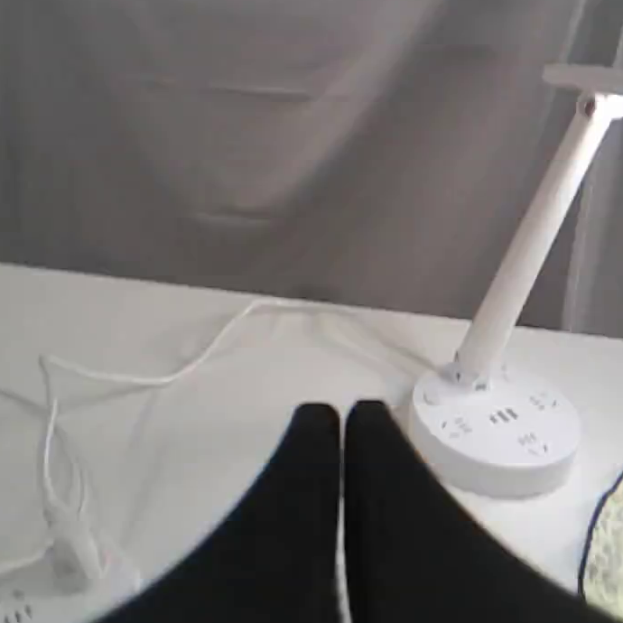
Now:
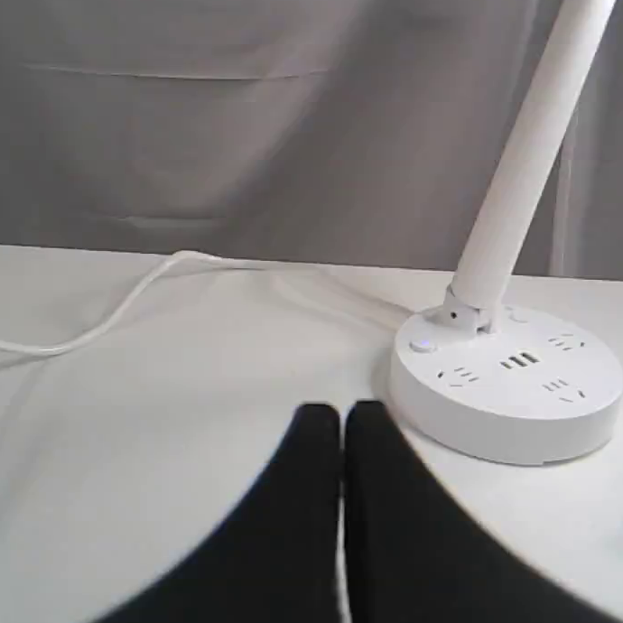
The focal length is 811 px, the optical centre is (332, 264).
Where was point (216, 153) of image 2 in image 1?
[274, 159]
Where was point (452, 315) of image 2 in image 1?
[458, 375]
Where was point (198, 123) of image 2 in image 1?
[259, 132]
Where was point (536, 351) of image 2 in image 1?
[518, 408]
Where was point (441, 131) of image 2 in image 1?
[476, 152]
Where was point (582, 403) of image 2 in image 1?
[544, 455]
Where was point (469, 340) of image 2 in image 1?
[468, 395]
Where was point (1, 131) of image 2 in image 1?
[87, 130]
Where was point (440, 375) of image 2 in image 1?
[443, 425]
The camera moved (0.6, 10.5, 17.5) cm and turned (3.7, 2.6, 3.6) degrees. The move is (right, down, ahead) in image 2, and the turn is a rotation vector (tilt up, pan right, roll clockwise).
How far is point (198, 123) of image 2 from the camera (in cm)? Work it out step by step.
Match in image 1: (259, 132)
Lens distortion: small
Corrected for the turn = (259, 132) rotated by (-3.7, -2.6, -3.6) degrees = (216, 191)
Shift in y = 191 − 123 = 68 px
Pixels from centre = 191 − 264 = -73 px
Depth = (focal length × move down − pixels from centre × move ahead) ÷ shift = (811 × 10.5 − (-73) × 17.5) ÷ 68 = (8515.5 − (-1277.5)) ÷ 68 = 9793 ÷ 68 = 144.0 cm
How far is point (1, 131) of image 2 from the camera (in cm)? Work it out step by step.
Match in image 1: (87, 130)
Lens distortion: small
Corrected for the turn = (87, 130) rotated by (-3.7, -2.6, -3.6) degrees = (42, 199)
Shift in y = 199 − 131 = 68 px
Pixels from centre = 199 − 264 = -65 px
Depth = (focal length × move down − pixels from centre × move ahead) ÷ shift = (811 × 10.5 − (-65) × 17.5) ÷ 68 = (8515.5 − (-1137.5)) ÷ 68 = 9653 ÷ 68 = 142.0 cm
